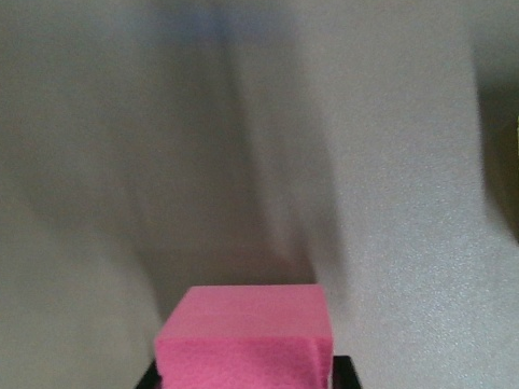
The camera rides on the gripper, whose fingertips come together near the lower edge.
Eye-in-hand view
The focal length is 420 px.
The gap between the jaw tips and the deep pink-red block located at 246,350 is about 30 mm.
